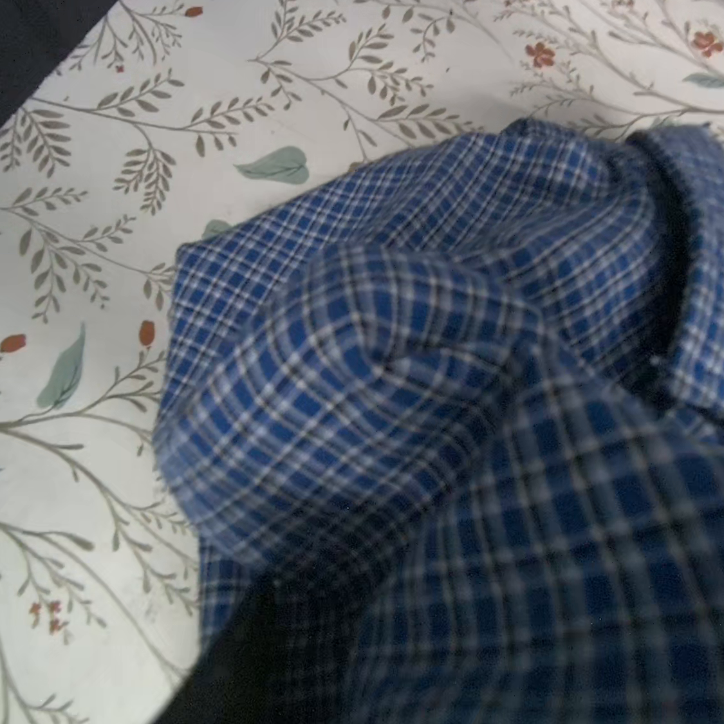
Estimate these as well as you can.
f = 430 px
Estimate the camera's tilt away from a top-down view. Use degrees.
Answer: ~12°
